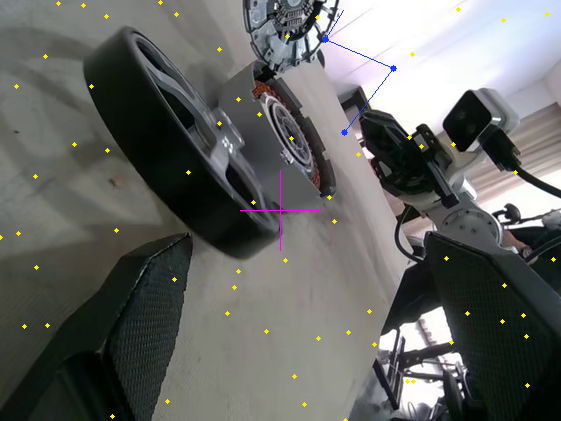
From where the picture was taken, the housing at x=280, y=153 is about 189 millimetres away.
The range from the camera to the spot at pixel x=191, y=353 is 116 millimetres.
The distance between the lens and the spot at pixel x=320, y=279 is 241 millimetres.
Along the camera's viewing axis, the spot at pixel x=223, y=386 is 122 millimetres out.
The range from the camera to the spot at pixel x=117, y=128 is 93 millimetres.
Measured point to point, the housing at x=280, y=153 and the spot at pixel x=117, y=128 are 106 millimetres apart.
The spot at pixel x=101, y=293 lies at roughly 67 millimetres from the camera.
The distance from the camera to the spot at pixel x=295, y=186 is 204 millimetres.
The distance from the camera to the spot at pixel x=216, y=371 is 122 millimetres.
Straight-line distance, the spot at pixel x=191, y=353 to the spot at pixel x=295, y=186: 115 millimetres.
